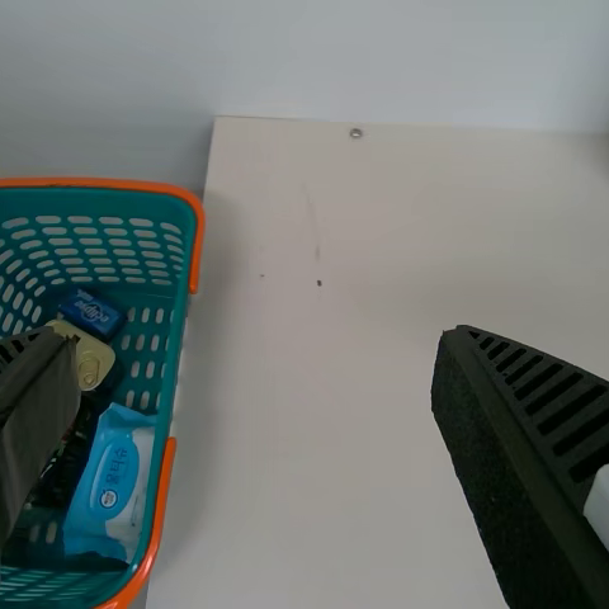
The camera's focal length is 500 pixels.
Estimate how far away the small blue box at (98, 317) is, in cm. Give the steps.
Actual size ~ 8.1 cm
Opposite edges: (64, 298), (118, 329)
Size in the image = sqrt((118 - 64)**2 + (329 - 298)**2) = 62 px
Depth = focal length * actual size / size in the image = 500 * 8.1 / 62 = 65.3 cm
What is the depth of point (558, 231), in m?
0.533
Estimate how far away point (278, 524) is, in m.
0.399
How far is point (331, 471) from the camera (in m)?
0.418
